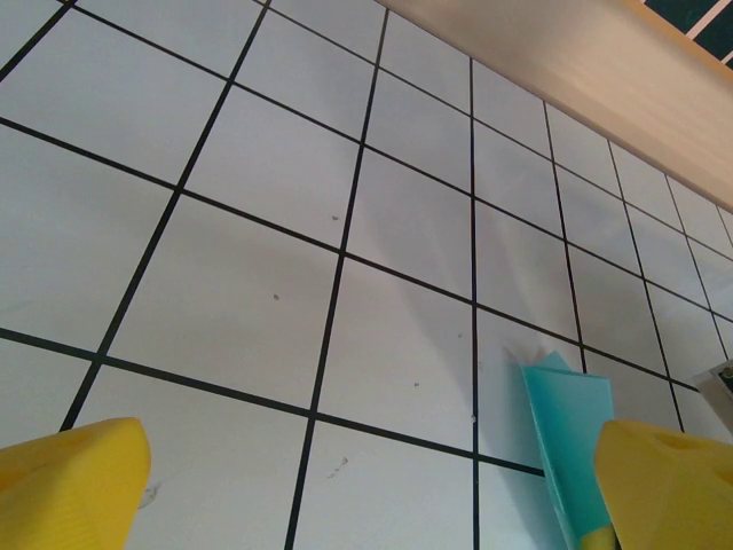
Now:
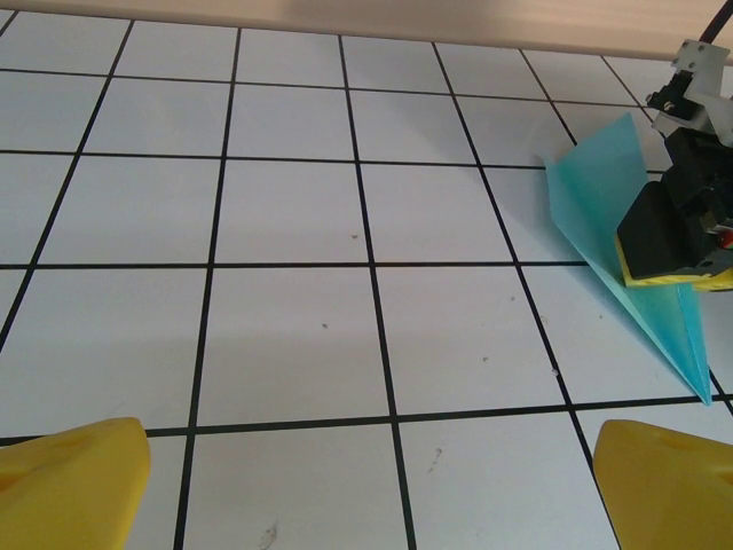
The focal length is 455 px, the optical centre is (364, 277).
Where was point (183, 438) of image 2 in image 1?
[87, 363]
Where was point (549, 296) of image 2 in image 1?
[491, 345]
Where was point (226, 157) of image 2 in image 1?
[233, 82]
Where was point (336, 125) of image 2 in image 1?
[354, 98]
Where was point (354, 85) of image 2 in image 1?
[385, 65]
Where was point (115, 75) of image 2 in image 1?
out of view
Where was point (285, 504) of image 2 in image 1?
[175, 468]
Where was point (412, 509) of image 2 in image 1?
[301, 510]
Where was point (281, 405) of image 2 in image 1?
[204, 363]
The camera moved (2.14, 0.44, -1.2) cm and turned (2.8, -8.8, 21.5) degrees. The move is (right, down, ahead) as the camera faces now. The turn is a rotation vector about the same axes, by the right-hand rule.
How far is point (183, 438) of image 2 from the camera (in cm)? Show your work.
In image 1: (87, 363)
Lens distortion: small
Without the rotation = (87, 363) rotated by (-2.8, 8.8, -21.5) degrees = (221, 457)
Shift in x = 221 - 183 = 38 px
Pixels from centre = 221 - 364 = -143 px
Depth = (focal length * move right - pixels from centre * move ahead) / shift = (455 * 2.14 - (-143) * (-1.2)) / 38 = (973.7 - 171.6) / 38 = 802.1 / 38 = 21.1 cm
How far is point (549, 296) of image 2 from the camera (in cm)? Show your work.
In image 1: (491, 345)
Lens distortion: small
Without the rotation = (491, 345) rotated by (-2.8, 8.8, -21.5) degrees = (592, 304)
Shift in x = 592 - 549 = 43 px
Pixels from centre = 592 - 364 = 228 px
Depth = (focal length * move right - pixels from centre * move ahead) / shift = (455 * 2.14 - 228 * (-1.2)) / 43 = (973.7 - (-273.6)) / 43 = 1247.3 / 43 = 29.0 cm
